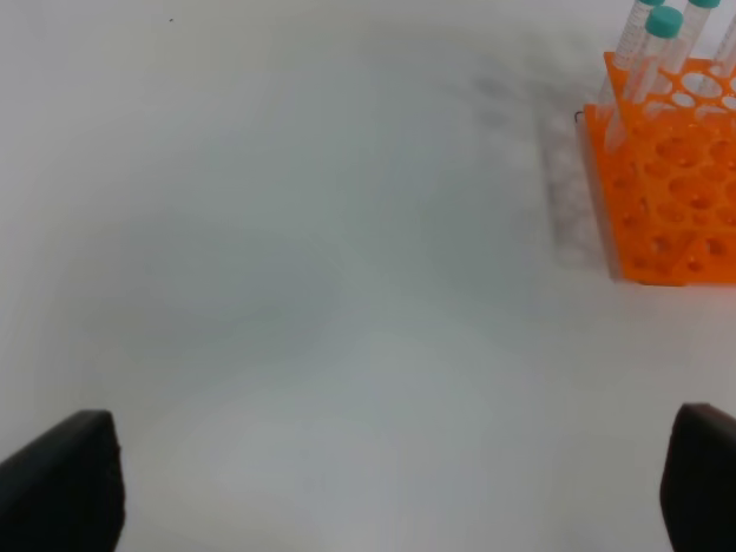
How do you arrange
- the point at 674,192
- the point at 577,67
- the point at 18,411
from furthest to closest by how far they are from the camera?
the point at 577,67 > the point at 674,192 > the point at 18,411

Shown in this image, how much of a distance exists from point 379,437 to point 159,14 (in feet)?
1.332

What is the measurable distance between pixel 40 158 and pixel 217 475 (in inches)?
10.31

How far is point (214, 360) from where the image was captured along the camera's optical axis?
0.411m

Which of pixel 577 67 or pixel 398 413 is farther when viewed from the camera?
pixel 577 67

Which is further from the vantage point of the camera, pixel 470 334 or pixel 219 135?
pixel 219 135

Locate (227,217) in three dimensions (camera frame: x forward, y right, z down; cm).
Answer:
(47.4, -9.3, -3.8)

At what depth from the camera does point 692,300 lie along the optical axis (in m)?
0.465

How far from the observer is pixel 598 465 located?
1.283ft

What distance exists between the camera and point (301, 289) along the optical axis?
44.5 cm

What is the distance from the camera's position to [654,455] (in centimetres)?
39.7

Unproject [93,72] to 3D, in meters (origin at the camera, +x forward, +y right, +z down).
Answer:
(0.548, -0.206, -0.153)

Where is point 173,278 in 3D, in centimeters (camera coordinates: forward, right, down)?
(44.2, -11.9, 0.2)

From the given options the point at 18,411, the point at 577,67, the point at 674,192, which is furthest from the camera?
the point at 577,67

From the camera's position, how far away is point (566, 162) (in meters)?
0.532

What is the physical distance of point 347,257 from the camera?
463 mm

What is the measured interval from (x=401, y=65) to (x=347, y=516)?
0.368 m

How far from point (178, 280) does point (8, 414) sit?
0.118 m

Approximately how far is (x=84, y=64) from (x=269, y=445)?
34.4cm

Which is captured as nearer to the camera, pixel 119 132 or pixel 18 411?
pixel 18 411

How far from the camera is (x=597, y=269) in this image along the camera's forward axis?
1.555ft

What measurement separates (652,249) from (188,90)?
0.351 meters

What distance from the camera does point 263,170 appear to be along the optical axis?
1.645ft
